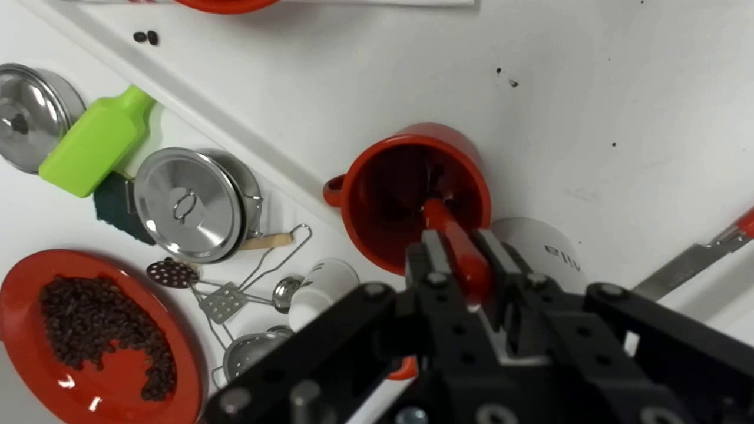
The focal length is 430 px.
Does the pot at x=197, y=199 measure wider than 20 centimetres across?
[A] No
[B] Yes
[A]
